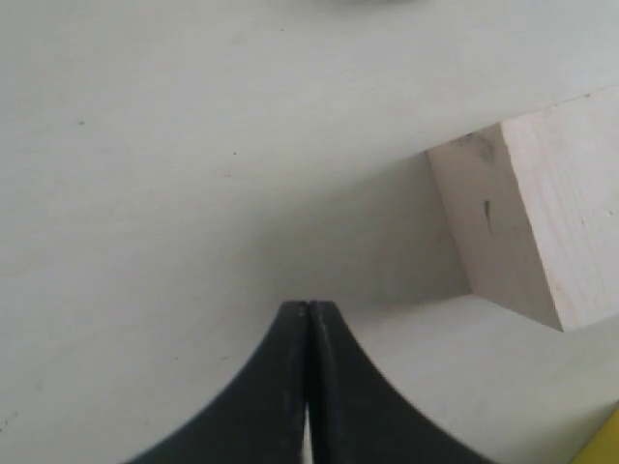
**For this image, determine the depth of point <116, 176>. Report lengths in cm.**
Its depth is about 23.6 centimetres.

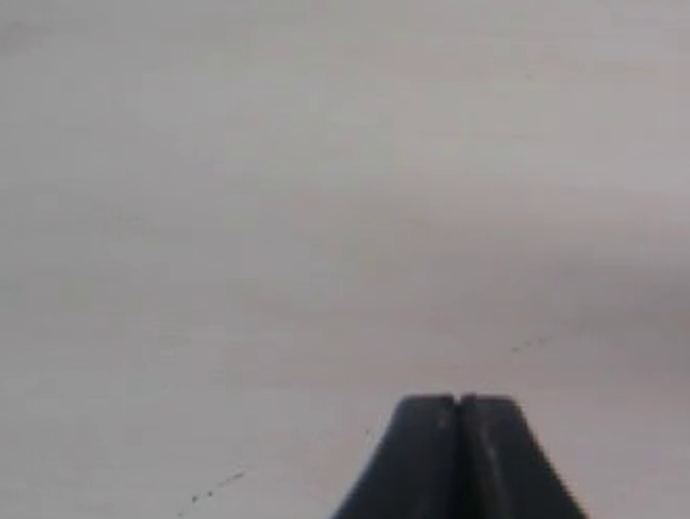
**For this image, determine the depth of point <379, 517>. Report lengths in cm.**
Its depth is about 8.9 centimetres.

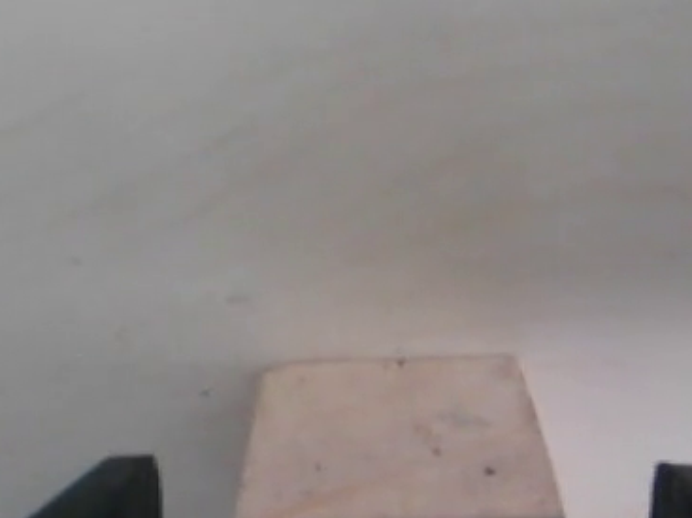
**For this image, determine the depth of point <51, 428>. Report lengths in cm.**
Its depth is about 14.9 centimetres.

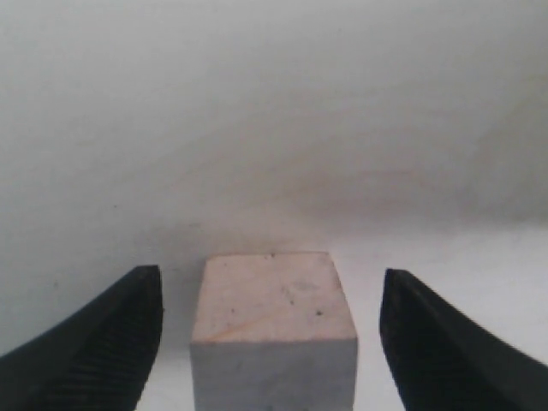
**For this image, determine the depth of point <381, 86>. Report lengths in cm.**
Its depth is about 11.7 centimetres.

